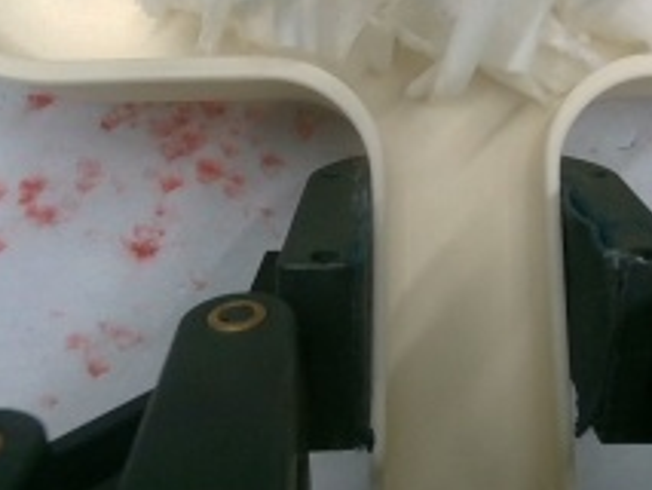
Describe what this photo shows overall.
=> A cream plastic piece that looks like a dustpan or scoop runs across the top of the view, with its handle coming down toward the camera. White strips or shreds lie at the top, and black robot parts are near the handle. The pale surface behind has scattered red marks on its left side.
Need depth of the dustpan at 469,396 from the camera. In mm, please. Digits only.
=> 91
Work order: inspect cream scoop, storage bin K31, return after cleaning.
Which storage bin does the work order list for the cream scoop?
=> The work order lists storage bin K31.
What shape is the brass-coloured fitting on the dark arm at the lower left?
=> It is a round ring with a dark centre.
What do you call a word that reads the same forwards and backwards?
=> A palindrome
Give me the range from the camera to the spot at pixel 19,310. In mm, please. Digits only.
=> 118
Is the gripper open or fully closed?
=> It is partly open, with its two jaws apart on either side of a cream handle.
Between the spot at pixel 13,71 and the dustpan at 469,396, how far is it in mm? Digits only.
=> 74
